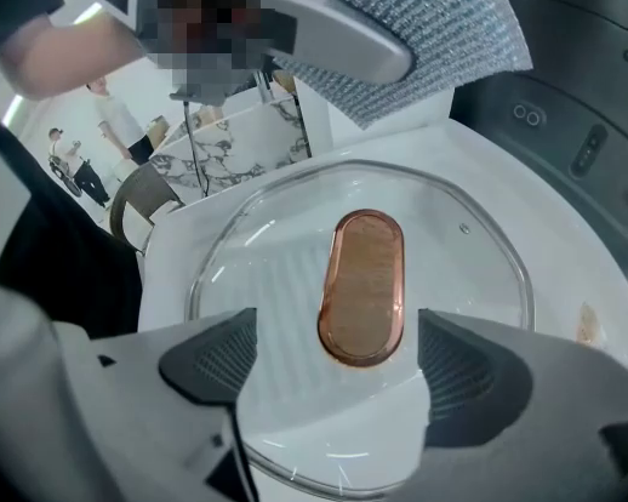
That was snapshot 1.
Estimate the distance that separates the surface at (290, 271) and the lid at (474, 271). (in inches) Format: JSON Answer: {"value_in": 7.6}
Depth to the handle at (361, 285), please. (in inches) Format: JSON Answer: {"value_in": 3.1}
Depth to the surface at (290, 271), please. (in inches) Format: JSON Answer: {"value_in": 7.6}
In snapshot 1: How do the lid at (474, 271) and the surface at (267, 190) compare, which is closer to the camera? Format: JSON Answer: {"value": "lid at (474, 271)"}
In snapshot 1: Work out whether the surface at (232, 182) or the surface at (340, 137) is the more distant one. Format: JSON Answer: {"value": "surface at (232, 182)"}
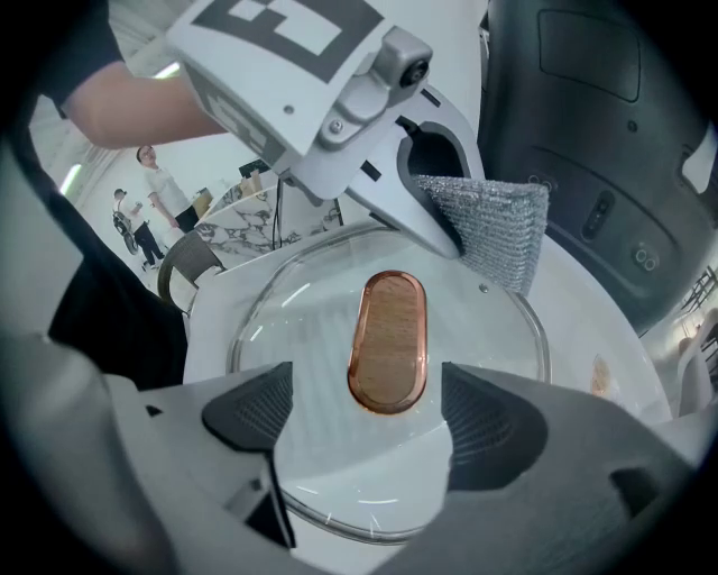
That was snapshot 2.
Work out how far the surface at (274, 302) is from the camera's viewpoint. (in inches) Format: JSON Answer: {"value_in": 7.5}
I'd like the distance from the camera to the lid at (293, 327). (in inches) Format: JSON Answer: {"value_in": 7.2}
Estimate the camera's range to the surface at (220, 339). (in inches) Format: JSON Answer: {"value_in": 6.3}
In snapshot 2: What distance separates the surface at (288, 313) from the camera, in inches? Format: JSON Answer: {"value_in": 7.6}
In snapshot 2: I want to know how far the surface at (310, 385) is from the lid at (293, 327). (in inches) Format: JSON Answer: {"value_in": 2.7}
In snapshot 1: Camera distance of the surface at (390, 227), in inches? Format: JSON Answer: {"value_in": 3.4}
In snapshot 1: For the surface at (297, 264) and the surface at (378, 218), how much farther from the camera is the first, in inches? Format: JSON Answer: {"value_in": 4.2}
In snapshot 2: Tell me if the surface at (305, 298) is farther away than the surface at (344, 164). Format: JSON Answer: {"value": true}
